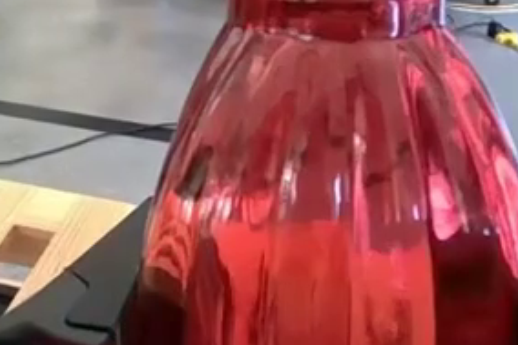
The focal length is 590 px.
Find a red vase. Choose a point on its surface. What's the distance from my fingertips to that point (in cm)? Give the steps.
Where the fingertips would meet: at (320, 236), depth: about 10.9 cm
Red vase: at (343, 292), depth: about 6.8 cm
Forward = object depth - fingertip depth = 6.8 - 10.9 = -4.1 cm
Right of the fingertips: about -0.1 cm
Down from the fingertips: about 0.0 cm
Straight-line distance = sqrt(forward^2 + right^2 + down^2) = sqrt((-4.1)^2 + (-0.1)^2 + 0.0^2) = 4.1 cm
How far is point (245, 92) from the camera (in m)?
0.07
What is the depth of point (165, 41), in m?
2.39
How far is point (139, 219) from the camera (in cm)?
9.6
